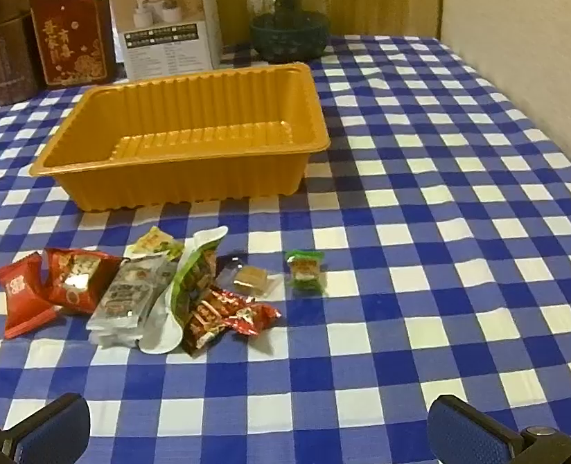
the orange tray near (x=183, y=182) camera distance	18.5 inches.
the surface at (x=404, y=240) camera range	17.1 inches.
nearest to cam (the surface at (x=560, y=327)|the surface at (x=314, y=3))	The surface at (x=560, y=327).
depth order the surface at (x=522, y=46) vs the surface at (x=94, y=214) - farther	The surface at (x=522, y=46).
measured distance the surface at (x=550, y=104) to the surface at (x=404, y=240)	12.7 inches.
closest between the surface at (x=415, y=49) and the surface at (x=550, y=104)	The surface at (x=550, y=104).
